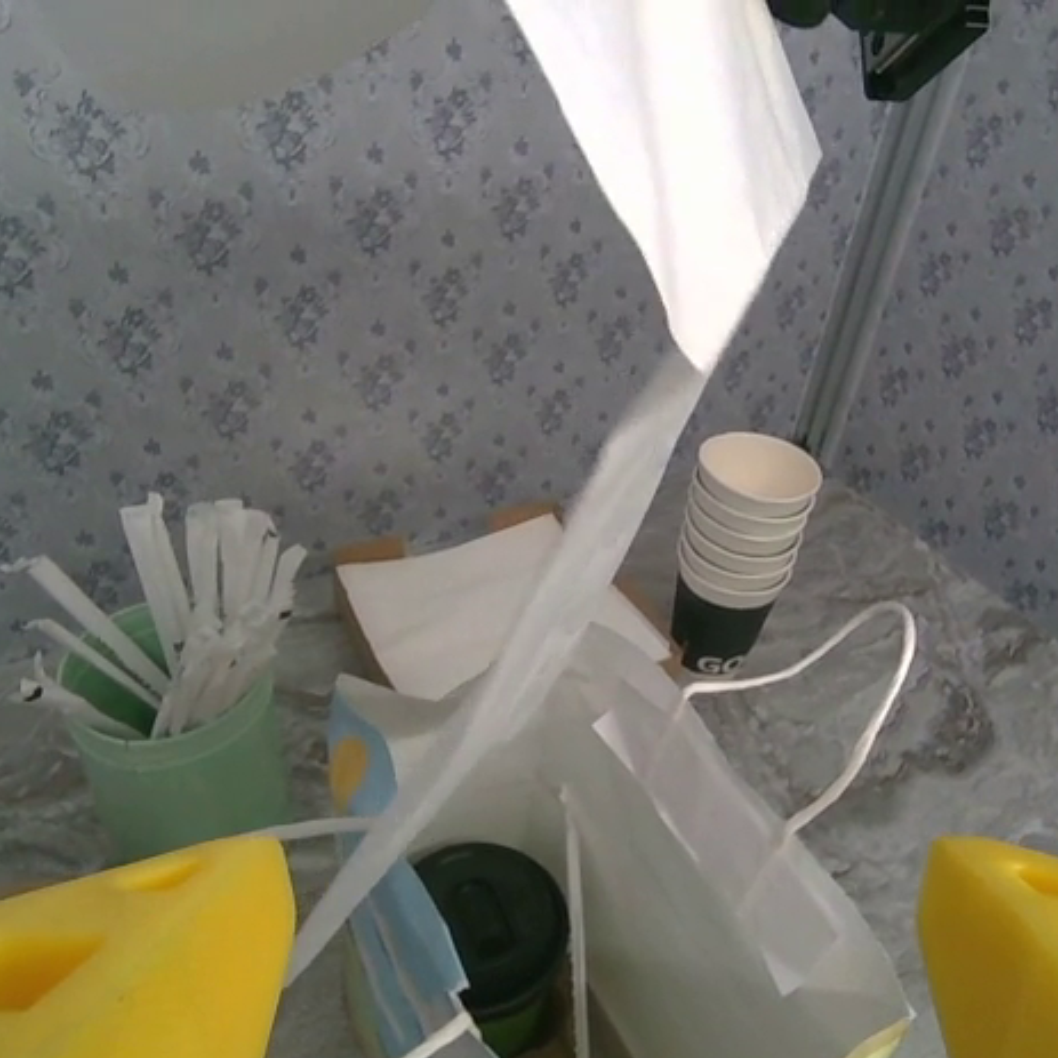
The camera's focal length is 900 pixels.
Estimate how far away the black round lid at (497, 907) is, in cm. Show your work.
True span ≈ 7.6 cm
Opposite edges: (475, 844), (529, 994)
Span in the image = √((529 - 475)² + (994 - 844)²) = 159 px
Depth = focal length · true span / span in the image = 900 · 7.6 / 159 = 43.0 cm
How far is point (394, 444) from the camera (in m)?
0.765
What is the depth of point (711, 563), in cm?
65.0
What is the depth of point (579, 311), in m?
0.796
